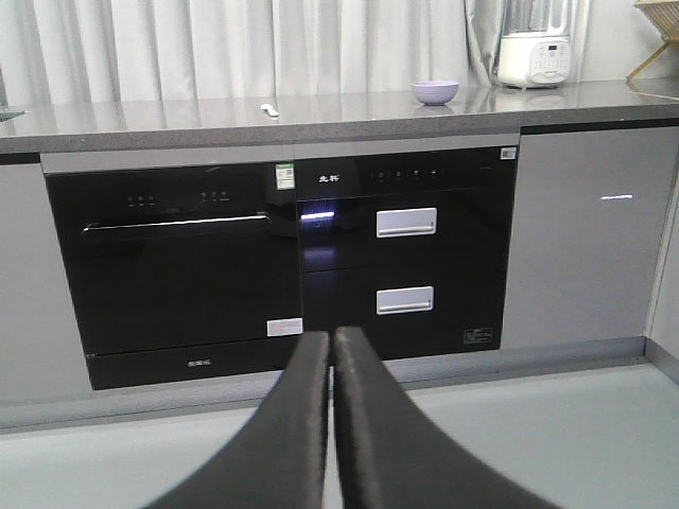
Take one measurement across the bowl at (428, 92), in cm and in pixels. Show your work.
Physical size ≈ 11.4 cm
Edges: (413, 92), (455, 92)
Apparent size = 455 − 413 = 42 px
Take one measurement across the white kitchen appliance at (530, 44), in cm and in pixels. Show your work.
Physical size ≈ 22.0 cm
Edges: (500, 44), (570, 44)
Apparent size = 570 − 500 = 70 px
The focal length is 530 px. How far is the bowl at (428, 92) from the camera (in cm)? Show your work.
Depth = focal length × physical size / apparent size = 530 × 11.4 / 42 = 143.9 cm
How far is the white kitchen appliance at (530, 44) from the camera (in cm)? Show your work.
Depth = focal length × physical size / apparent size = 530 × 22.0 / 70 = 166.6 cm
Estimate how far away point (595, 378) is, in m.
1.666
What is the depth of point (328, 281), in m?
1.450
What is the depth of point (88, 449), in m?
1.410
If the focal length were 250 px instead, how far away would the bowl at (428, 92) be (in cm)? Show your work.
Depth = focal length × physical size / apparent size = 250 × 11.4 / 42 = 67.9 cm
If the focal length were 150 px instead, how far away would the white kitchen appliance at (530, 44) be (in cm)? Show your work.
Depth = focal length × physical size / apparent size = 150 × 22.0 / 70 = 47.1 cm
